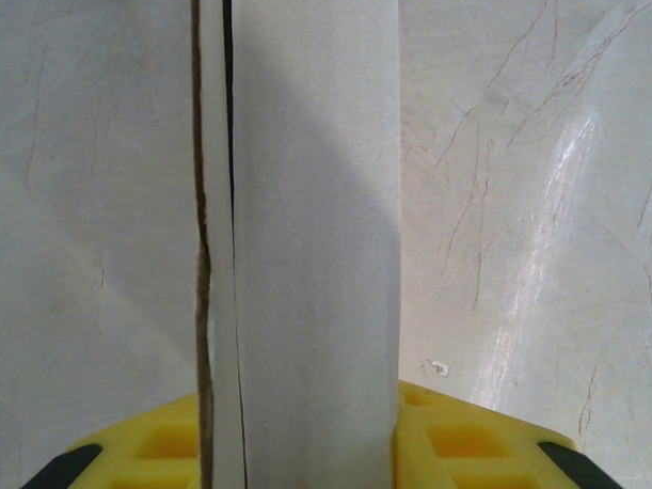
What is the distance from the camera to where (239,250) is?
6.4cm

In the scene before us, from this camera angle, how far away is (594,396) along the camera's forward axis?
0.198 meters

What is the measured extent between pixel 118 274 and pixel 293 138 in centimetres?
16.9

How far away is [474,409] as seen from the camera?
0.245ft

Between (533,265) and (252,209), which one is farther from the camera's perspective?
(533,265)

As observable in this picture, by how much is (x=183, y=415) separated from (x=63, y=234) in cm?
16.8

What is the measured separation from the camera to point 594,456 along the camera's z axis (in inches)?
7.83

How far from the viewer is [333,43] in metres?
0.063

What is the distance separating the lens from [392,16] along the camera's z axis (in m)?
0.064

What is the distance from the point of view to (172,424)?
0.070 meters

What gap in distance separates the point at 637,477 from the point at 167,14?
31.1 cm

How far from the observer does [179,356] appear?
0.200 metres

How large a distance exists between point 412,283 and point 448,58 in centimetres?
10.6

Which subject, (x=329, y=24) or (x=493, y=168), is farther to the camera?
(x=493, y=168)

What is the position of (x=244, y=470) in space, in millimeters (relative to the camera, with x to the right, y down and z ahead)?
(-13, 37, 69)

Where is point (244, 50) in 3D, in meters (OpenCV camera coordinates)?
(-0.012, -0.029, 0.062)

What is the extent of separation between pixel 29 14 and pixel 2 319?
0.491ft

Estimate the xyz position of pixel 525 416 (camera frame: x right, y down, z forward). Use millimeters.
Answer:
(94, 81, 199)

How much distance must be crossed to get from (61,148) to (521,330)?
0.237 metres

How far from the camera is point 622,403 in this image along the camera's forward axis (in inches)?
7.80

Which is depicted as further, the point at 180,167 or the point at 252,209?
the point at 180,167
